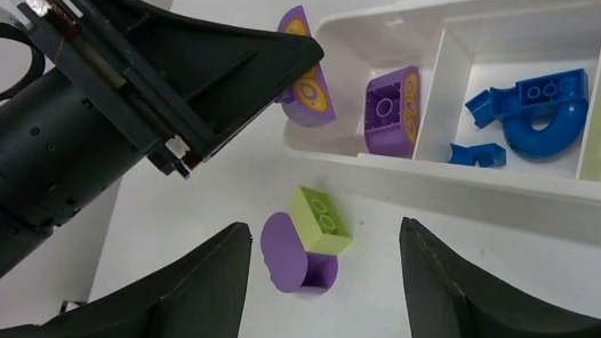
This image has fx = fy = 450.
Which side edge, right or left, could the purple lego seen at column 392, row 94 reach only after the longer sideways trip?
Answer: left
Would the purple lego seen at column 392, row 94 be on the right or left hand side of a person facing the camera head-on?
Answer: left
